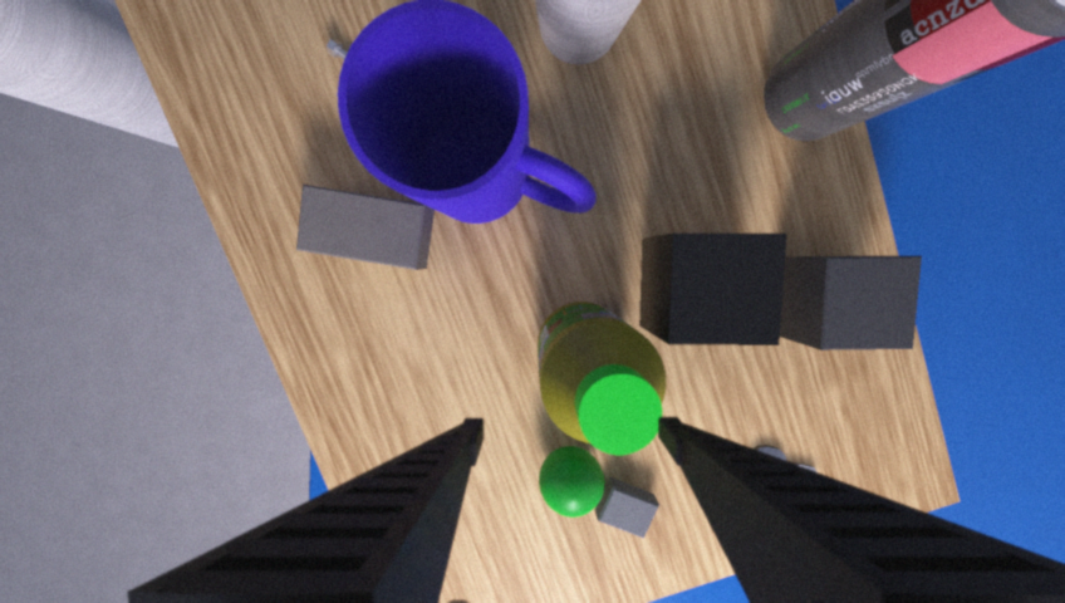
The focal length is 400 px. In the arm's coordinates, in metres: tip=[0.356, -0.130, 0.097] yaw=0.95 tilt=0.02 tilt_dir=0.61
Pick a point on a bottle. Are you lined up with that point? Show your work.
Bottle: pixel (600, 378)
Going straight down, the gripper lands at: (559, 380)
Error right in the picture ~ 0.014 m
Error up in the picture ~ 0.008 m
Picture right, in the arm's axes = (cos(yaw), sin(yaw)) = (cos(0.95), sin(0.95)) = (0.582, 0.813)
Picture up, in the arm's axes = (-sin(yaw), cos(yaw)) = (-0.813, 0.582)
Move = error right * picture right + error up * picture up = 0.014 * (0.582, 0.813) + 0.008 * (-0.813, 0.582) = (0.002, 0.016) m
Target = tip + move = (0.356, -0.130) + (0.002, 0.016) = (0.358, -0.114) m
Length of the move = sqrt(0.002**2 + 0.016**2) = 0.016 m
Lined up (within 0.02 m)? 0.016 < 0.02, so yes
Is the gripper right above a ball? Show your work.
Ball: pixel (572, 481)
Going straight down, the gripper lands at: (559, 380)
Error right in the picture ~ 0.011 m
Error up in the picture ~ -0.076 m
Picture right, in the arm's axes = (cos(yaw), sin(yaw)) = (cos(0.95), sin(0.95)) = (0.582, 0.813)
Picture up, in the arm's axes = (-sin(yaw), cos(yaw)) = (-0.813, 0.582)
Move = error right * picture right + error up * picture up = 0.011 * (0.582, 0.813) + (-0.076) * (-0.813, 0.582) = (0.068, -0.035) m
Target = tip + move = (0.356, -0.130) + (0.068, -0.035) = (0.424, -0.165) m
Length of the move = sqrt(0.068**2 + (-0.035)**2) = 0.076 m
Lined up (within 0.02 m)? 0.076 >= 0.02, so no
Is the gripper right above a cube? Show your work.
Cube: pixel (712, 288)
Going straight down, the gripper lands at: (559, 380)
Error right in the picture ~ 0.079 m
Error up in the picture ~ 0.034 m
Picture right, in the arm's axes = (cos(yaw), sin(yaw)) = (cos(0.95), sin(0.95)) = (0.582, 0.813)
Picture up, in the arm's axes = (-sin(yaw), cos(yaw)) = (-0.813, 0.582)
Move = error right * picture right + error up * picture up = 0.079 * (0.582, 0.813) + 0.034 * (-0.813, 0.582) = (0.018, 0.084) m
Target = tip + move = (0.356, -0.130) + (0.018, 0.084) = (0.374, -0.046) m
Length of the move = sqrt(0.018**2 + 0.084**2) = 0.086 m
Lined up (within 0.02 m)? 0.086 >= 0.02, so no
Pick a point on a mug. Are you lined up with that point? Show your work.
Mug: pixel (448, 114)
Going straight down, the gripper lands at: (559, 380)
Error right in the picture ~ -0.056 m
Error up in the picture ~ 0.131 m
Picture right, in the arm's axes = (cos(yaw), sin(yaw)) = (cos(0.95), sin(0.95)) = (0.582, 0.813)
Picture up, in the arm's axes = (-sin(yaw), cos(yaw)) = (-0.813, 0.582)
Move = error right * picture right + error up * picture up = -0.056 * (0.582, 0.813) + 0.131 * (-0.813, 0.582) = (-0.139, 0.031) m
Target = tip + move = (0.356, -0.130) + (-0.139, 0.031) = (0.217, -0.099) m
Length of the move = sqrt((-0.139)**2 + 0.031**2) = 0.142 m
Lined up (within 0.02 m)? 0.142 >= 0.02, so no
